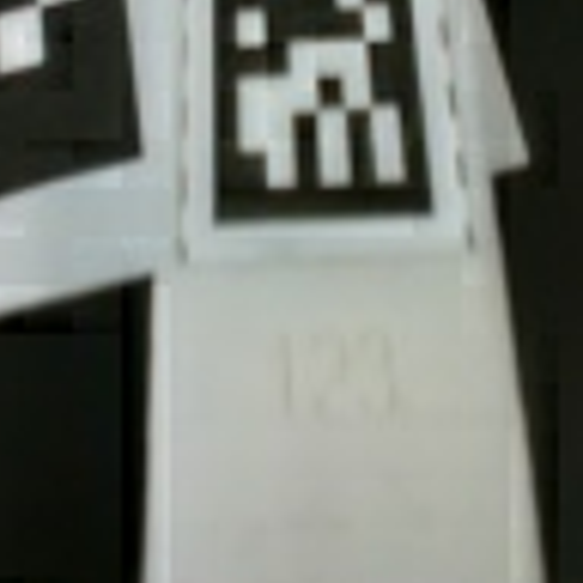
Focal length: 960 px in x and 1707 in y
**Judge whether the spot at pixel column 142, row 203 lies more than 9 centimeters away from the camera.**
yes

**Is it more than 20 centimeters from the camera to the spot at pixel column 555, row 343?**
no

**How far from the camera would you say the spot at pixel column 118, row 160 is? No need to be exact.**
13 centimeters

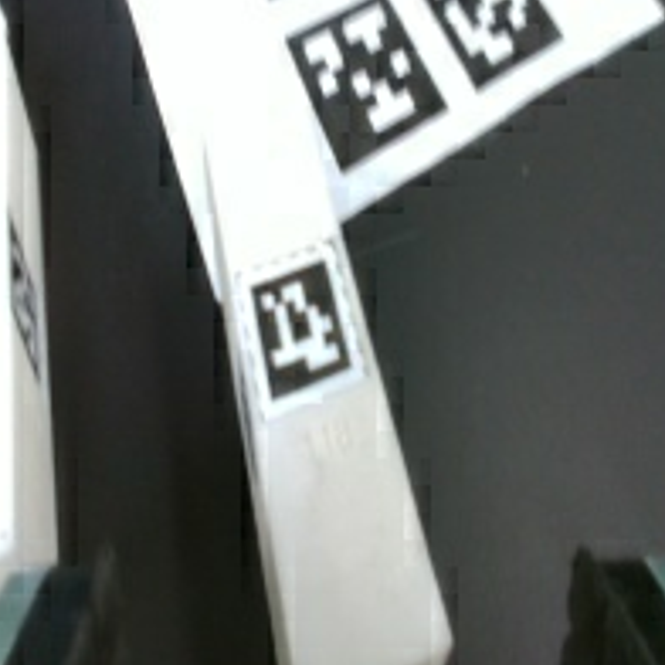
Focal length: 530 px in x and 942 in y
**Judge whether the spot at pixel column 79, row 49 lies more than 40 centimeters away from the camera.**
no

**Is it more than 10 centimeters from the camera to the spot at pixel column 612, row 49?**
yes

**How far from the camera would you say the spot at pixel column 123, row 201 is? No need to be exact.**
18 centimeters

